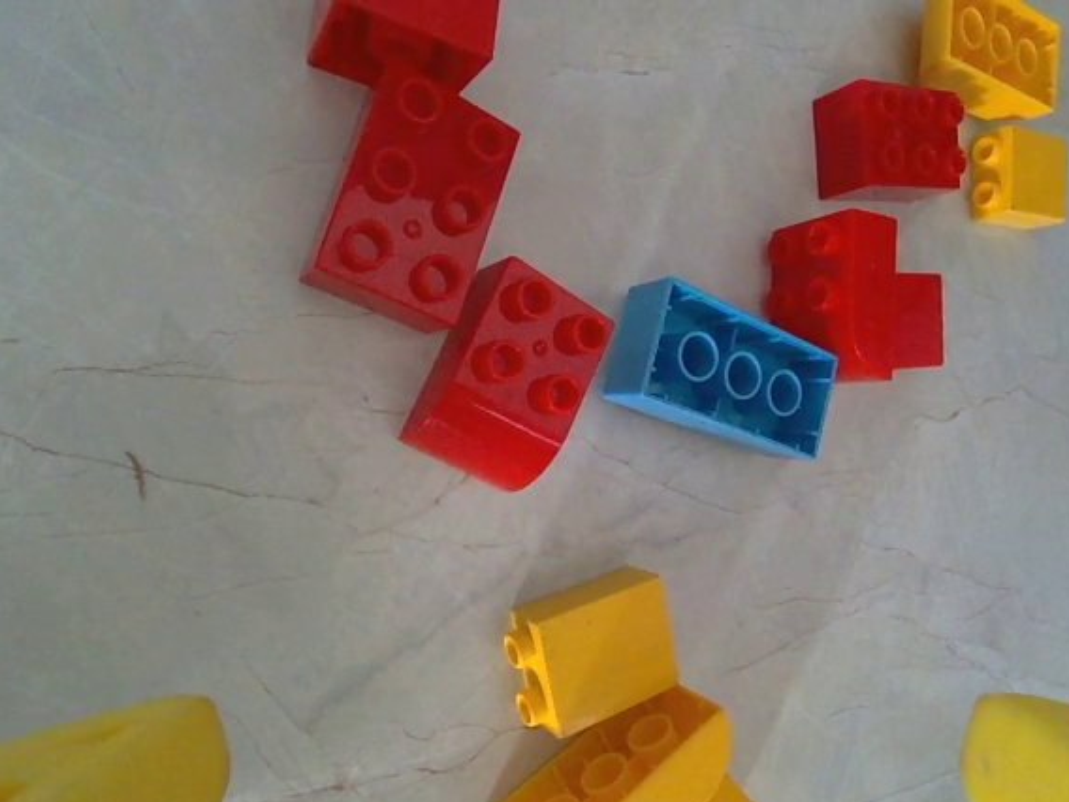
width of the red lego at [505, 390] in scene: 3.5 cm
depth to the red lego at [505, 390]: 16.9 cm
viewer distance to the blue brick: 19.5 cm
